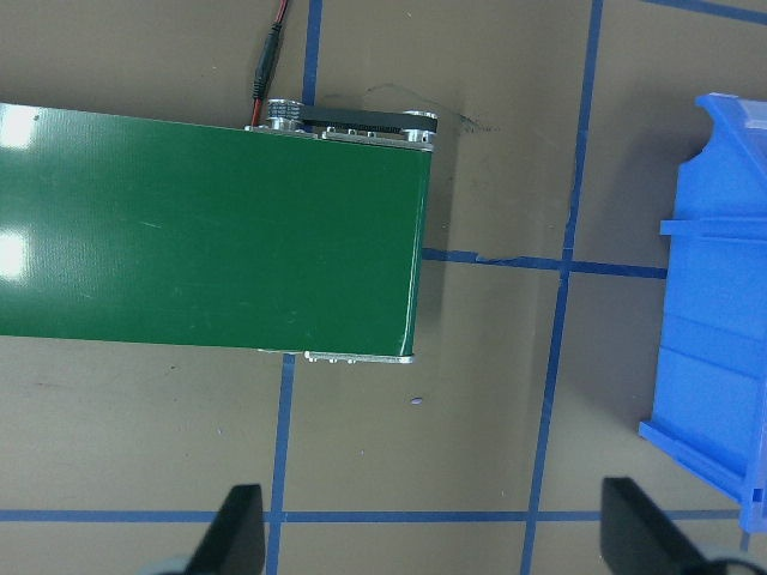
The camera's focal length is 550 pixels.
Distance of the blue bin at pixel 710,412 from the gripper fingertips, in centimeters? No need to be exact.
39 cm, roughly.
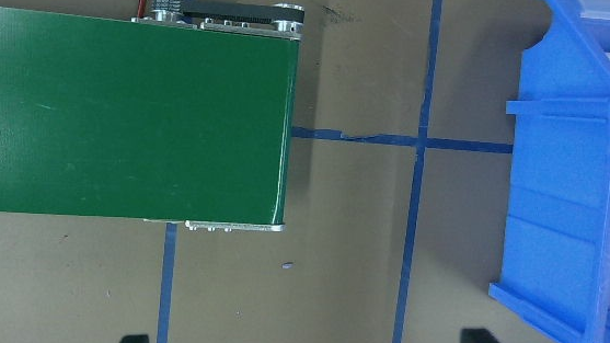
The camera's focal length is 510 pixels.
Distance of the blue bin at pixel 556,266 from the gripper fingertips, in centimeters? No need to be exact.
39 cm, roughly.
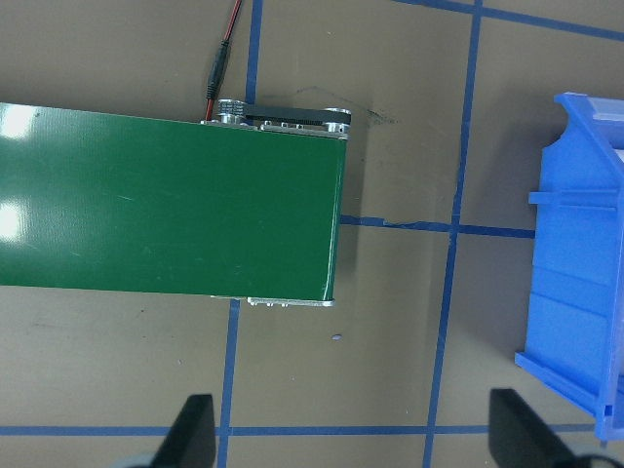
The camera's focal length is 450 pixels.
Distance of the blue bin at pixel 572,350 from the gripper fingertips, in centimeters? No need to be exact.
39 cm, roughly.
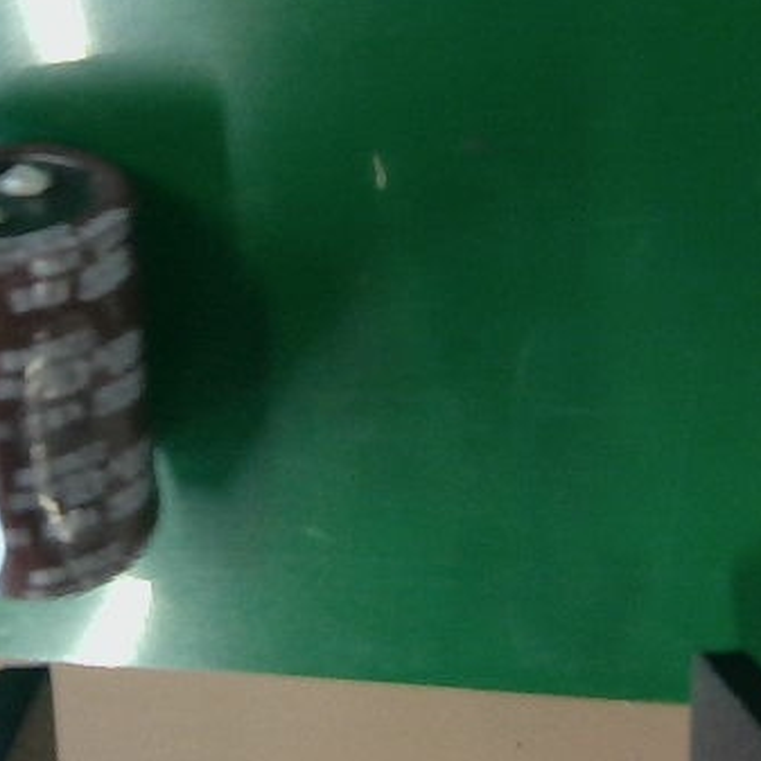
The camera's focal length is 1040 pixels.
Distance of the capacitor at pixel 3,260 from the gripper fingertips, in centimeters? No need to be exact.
9 cm, roughly.
